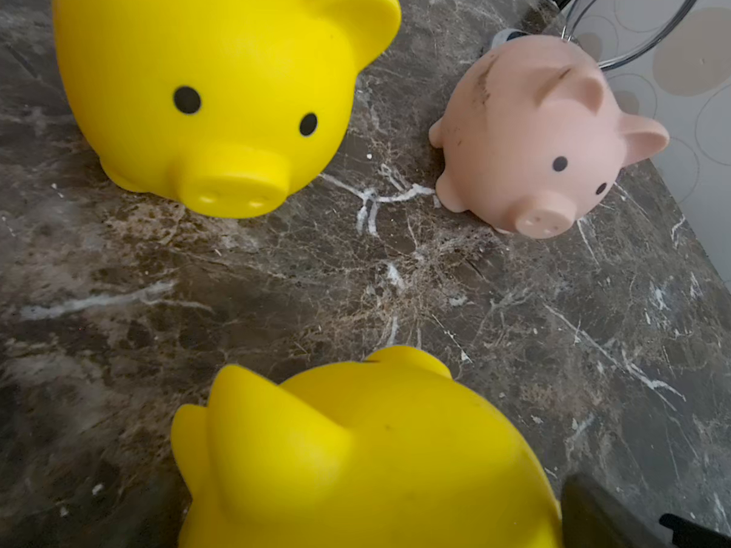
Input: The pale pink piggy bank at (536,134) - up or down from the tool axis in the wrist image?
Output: Up.
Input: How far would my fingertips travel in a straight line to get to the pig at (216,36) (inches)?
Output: ~5 inches.
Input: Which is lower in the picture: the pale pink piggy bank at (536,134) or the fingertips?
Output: The fingertips.
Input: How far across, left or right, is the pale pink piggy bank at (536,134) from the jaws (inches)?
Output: 4 inches to the right.
